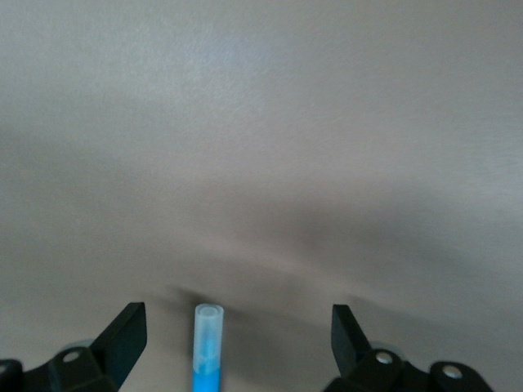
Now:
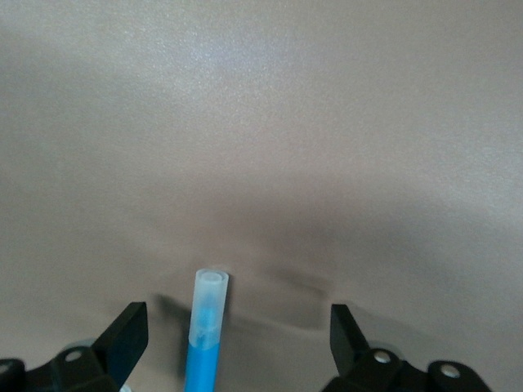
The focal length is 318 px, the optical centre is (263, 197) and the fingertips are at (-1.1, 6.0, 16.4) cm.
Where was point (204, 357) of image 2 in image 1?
[207, 379]
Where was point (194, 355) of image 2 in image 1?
[198, 378]
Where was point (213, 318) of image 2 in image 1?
[212, 348]
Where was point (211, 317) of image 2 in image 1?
[210, 347]
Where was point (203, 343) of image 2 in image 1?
[204, 369]
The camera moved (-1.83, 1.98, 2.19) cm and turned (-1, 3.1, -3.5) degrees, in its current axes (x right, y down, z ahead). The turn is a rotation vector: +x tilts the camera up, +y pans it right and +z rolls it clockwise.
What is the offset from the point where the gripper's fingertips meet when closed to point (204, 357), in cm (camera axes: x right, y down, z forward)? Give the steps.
In image 1: (207, 379)
Lens distortion: small
Without the rotation = (207, 379) rotated by (1, -3.1, 3.5) degrees = (179, 370)
Shift in x = 179 - 204 = -25 px
Pixels from centre = 179 - 263 = -84 px
Depth = (focal length · move right - pixels from centre · move ahead) / shift = (318 · (-1.83) - (-84) · 2.19) / (-25) = (-581.94 - (-183.96)) / (-25) = -397.98 / (-25) = 15.9 cm
Right of the camera = (x - centre x) · depth / focal length = (204 - 263) · 15.9 / 318 = -3.0 cm
Down from the camera = (y - centre y) · depth / focal length = (357 - 197) · 15.9 / 318 = 8.0 cm
Offset = (right, down, depth) - fingertips = (-3.0, 8.0, 15.9) - (-1.1, 6.0, 16.4) = (-1.9, 2.0, -0.5) cm
Is that point where the fingertips would close? no
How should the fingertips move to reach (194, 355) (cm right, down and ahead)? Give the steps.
In image 1: (198, 378)
Lens distortion: small
Without the rotation = (198, 378) rotated by (1, -3.1, 3.5) degrees = (170, 368)
Shift in x = 170 - 194 = -24 px
Pixels from centre = 170 - 263 = -93 px
Depth = (focal length · move right - pixels from centre · move ahead) / shift = (318 · (-1.83) - (-93) · 2.19) / (-24) = (-581.94 - (-203.67)) / (-24) = -378.27 / (-24) = 15.8 cm
Right of the camera ≈ -3.4 cm
Down from the camera ≈ 8.0 cm
Offset = (right, down, depth) - fingertips = (-3.4, 8.0, 15.8) - (-1.1, 6.0, 16.4) = (-2.3, 2.0, -0.6) cm
Is that point where the fingertips would close? no
